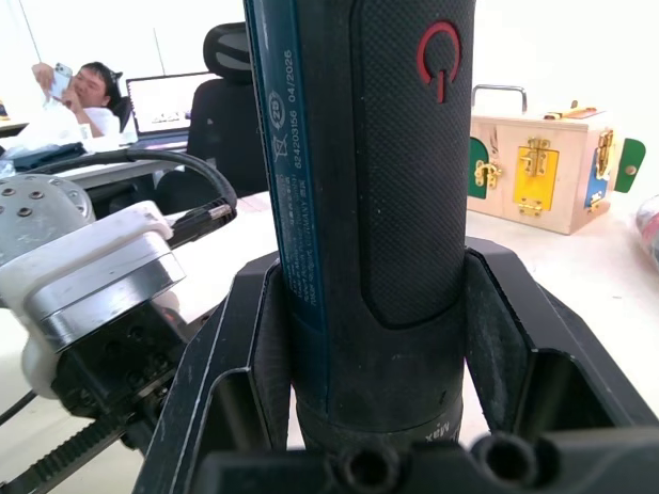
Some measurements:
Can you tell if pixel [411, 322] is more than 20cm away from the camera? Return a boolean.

False

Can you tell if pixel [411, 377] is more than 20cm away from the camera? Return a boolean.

False

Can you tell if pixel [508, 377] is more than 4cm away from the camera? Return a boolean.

True

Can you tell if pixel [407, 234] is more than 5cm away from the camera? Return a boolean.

True

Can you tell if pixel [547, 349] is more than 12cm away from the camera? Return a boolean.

False

